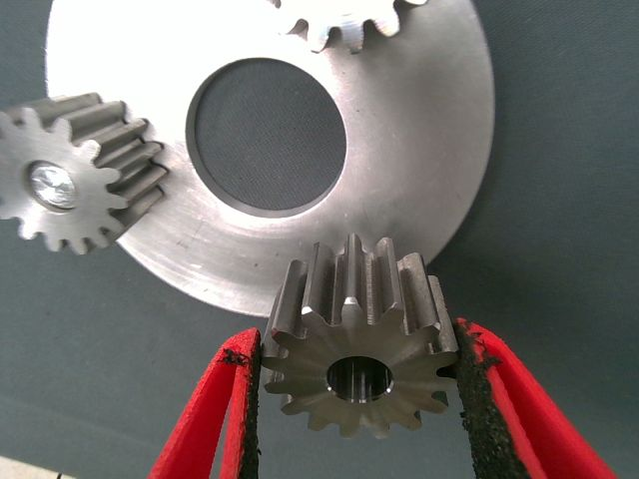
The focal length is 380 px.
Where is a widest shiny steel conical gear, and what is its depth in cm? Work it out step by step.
Location: (360, 336)
Endpoints: (268, 326), (456, 348)
Size in pixels = √((456 − 268)² + (348 − 326)²) = 189 px
Actual size ≈ 4.2 cm
Depth = focal length × actual size / size in pixels = 380 × 4.2 / 189 = 8.4 cm
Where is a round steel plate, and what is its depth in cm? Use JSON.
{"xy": [413, 97], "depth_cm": 11.1}
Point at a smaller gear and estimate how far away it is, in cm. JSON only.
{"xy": [346, 15], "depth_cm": 7.8}
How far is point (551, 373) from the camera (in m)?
0.167
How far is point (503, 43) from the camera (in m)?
0.109
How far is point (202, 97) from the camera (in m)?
0.119
